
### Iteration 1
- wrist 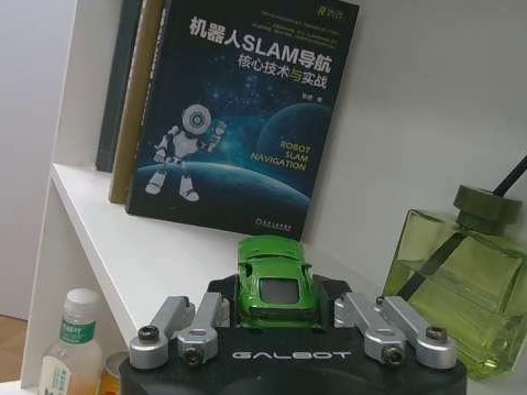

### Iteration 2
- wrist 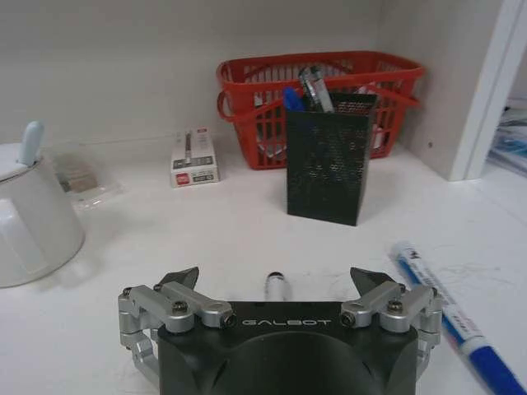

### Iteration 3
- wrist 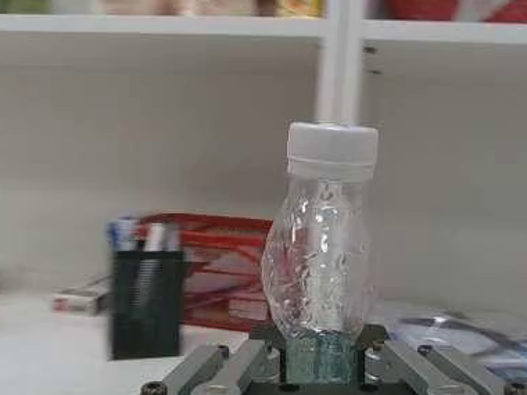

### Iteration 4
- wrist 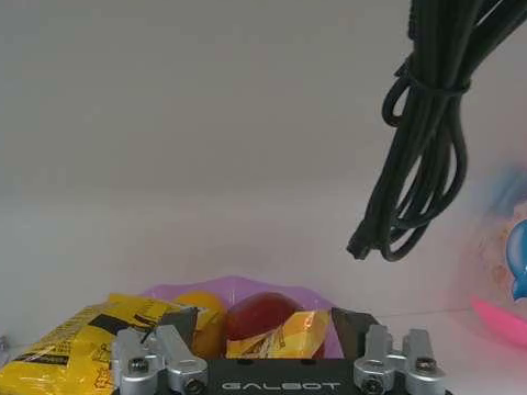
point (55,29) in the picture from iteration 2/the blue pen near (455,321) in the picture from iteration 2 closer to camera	The blue pen near (455,321) in the picture from iteration 2
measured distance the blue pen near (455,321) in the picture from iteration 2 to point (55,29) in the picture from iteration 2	575 millimeters
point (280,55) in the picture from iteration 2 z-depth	502 millimeters
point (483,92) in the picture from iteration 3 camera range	706 millimeters
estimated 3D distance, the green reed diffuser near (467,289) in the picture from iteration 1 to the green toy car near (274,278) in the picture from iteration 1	156 millimeters
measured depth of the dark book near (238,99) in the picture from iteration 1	434 millimeters
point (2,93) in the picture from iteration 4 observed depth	336 millimeters
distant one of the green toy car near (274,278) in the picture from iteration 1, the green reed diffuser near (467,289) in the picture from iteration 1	The green reed diffuser
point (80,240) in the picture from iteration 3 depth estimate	872 millimeters
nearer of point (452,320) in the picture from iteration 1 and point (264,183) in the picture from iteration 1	Point (452,320) in the picture from iteration 1
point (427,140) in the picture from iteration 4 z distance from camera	134 millimeters
